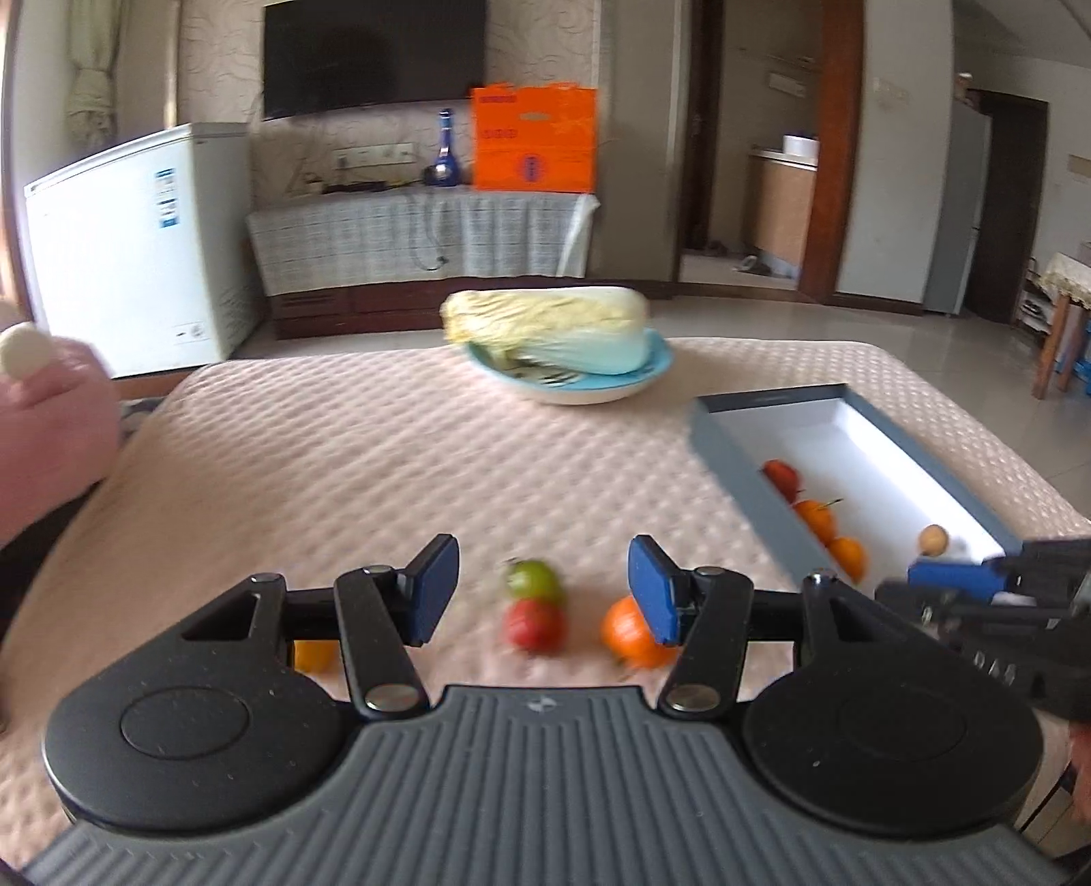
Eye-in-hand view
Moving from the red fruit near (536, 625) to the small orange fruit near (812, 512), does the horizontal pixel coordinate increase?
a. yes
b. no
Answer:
a. yes
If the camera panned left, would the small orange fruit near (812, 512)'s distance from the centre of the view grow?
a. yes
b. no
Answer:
a. yes
